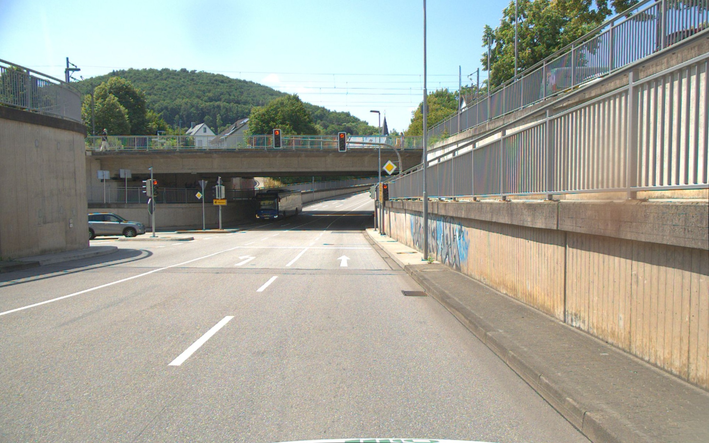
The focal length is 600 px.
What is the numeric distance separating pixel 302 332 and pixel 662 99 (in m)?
5.05

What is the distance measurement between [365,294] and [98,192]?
4458cm

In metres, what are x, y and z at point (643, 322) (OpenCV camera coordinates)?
(2.71, 0.96, 5.72)

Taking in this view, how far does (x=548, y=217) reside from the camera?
26.0 feet

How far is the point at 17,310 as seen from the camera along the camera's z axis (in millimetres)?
9460

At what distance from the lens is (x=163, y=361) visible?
6.25m

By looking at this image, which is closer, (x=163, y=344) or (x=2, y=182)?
(x=163, y=344)

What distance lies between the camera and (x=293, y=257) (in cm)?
2182

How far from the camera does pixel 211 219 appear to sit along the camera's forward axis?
187ft

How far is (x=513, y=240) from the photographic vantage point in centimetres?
1005

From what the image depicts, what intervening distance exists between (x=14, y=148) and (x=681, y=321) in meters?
18.4

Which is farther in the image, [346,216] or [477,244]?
[346,216]

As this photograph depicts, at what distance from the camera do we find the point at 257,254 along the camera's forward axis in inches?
927

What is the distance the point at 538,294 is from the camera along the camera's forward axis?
8819 mm

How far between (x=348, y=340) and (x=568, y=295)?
2858mm

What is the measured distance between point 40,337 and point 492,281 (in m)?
7.73

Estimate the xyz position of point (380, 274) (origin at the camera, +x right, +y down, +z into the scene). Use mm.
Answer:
(533, 1441, 16078)

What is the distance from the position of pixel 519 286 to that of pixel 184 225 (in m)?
47.2

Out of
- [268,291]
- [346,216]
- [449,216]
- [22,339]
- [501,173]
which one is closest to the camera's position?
[22,339]

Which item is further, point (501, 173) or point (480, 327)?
point (501, 173)

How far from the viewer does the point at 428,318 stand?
9.06m

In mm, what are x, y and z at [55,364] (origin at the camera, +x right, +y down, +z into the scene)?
(-3075, 1416, 6025)

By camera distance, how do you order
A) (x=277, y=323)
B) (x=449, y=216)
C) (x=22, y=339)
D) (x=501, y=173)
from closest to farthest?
(x=22, y=339)
(x=277, y=323)
(x=501, y=173)
(x=449, y=216)
